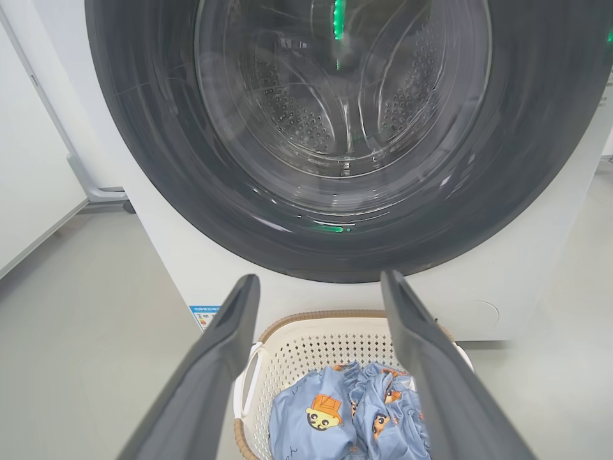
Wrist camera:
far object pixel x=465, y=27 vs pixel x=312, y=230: Pixel x=312, y=230
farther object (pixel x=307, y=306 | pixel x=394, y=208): Pixel x=307, y=306
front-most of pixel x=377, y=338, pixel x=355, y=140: Pixel x=355, y=140
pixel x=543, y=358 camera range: 53.3 cm
